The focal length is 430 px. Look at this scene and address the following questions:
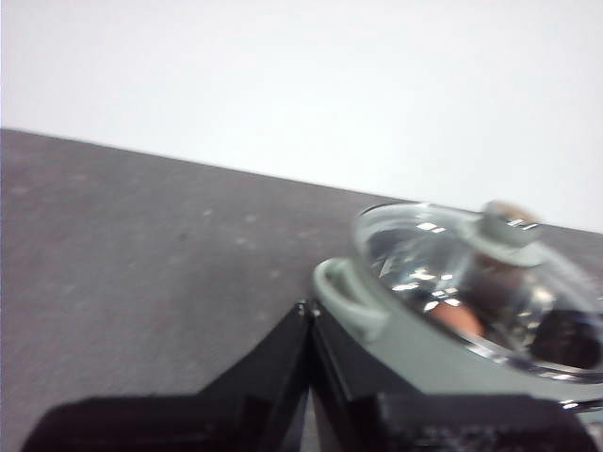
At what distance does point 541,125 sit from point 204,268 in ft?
2.469

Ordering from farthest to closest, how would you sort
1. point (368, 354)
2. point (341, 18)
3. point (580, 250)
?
point (580, 250) → point (341, 18) → point (368, 354)

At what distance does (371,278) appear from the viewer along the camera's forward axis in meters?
0.311

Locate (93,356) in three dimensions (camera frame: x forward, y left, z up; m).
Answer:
(0.354, 0.177, -0.107)

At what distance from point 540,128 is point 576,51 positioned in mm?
153

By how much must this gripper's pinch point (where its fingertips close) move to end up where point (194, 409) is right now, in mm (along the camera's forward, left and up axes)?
(-68, 16, 6)

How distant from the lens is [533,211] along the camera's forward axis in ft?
3.283

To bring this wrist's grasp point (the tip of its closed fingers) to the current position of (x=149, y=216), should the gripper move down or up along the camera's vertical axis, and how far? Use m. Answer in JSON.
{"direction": "up", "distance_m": 0.044}

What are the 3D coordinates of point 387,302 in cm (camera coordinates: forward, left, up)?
(29.5, -5.5, -5.3)

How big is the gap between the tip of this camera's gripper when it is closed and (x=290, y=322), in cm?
1.3

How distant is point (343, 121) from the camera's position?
2.685 feet

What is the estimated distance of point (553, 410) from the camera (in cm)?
5.5

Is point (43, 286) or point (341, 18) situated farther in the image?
point (341, 18)

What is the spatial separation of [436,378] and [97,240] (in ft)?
1.331

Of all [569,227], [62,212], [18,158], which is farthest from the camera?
[569,227]

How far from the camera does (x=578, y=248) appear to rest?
90.2 centimetres

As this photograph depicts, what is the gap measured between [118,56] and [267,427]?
76.8 cm

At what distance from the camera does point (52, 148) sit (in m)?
0.702

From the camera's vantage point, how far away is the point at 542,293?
0.420 meters

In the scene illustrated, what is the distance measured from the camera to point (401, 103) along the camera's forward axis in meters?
0.815

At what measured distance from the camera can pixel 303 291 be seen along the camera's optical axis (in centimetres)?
51.3

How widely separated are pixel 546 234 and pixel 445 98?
1.267 feet

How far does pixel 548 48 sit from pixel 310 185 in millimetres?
509

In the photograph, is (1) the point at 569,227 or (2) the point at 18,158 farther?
(1) the point at 569,227

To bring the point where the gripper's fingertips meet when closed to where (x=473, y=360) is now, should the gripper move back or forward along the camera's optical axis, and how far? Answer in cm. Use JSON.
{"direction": "forward", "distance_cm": 14.1}

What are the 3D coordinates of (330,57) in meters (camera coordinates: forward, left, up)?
(0.753, -0.038, 0.297)
